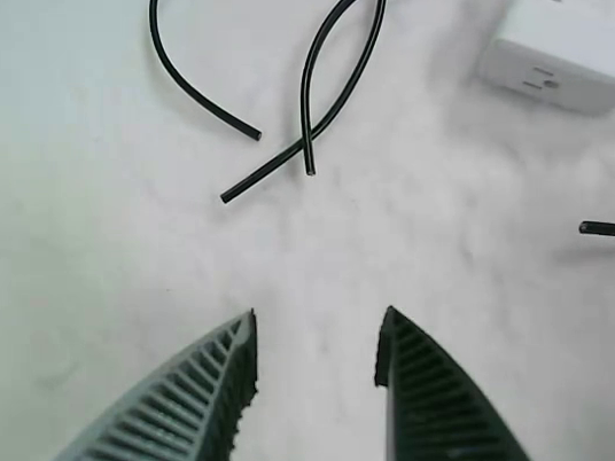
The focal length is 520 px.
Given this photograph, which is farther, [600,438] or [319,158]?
[319,158]

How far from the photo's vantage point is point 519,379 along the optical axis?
172mm

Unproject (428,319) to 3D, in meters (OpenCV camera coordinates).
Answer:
(0.042, 0.031, 0.182)

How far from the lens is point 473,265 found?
184 millimetres

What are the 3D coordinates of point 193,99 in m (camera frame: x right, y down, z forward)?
(-0.049, -0.056, 0.221)

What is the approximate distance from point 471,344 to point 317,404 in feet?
0.185

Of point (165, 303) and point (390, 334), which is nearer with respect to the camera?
point (390, 334)

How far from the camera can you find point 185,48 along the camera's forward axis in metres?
0.228

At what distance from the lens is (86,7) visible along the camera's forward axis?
0.800 feet

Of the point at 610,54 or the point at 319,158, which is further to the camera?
the point at 319,158

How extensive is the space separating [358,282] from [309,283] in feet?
0.060

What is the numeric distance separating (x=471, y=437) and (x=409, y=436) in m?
0.010

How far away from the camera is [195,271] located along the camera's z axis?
20.1 centimetres

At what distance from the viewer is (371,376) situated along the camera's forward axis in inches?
7.08

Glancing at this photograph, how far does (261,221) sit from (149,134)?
6.5 cm

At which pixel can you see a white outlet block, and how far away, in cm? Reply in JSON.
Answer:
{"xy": [562, 57], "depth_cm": 16.7}

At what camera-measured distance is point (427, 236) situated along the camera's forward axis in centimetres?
18.9

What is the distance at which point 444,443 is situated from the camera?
0.287ft
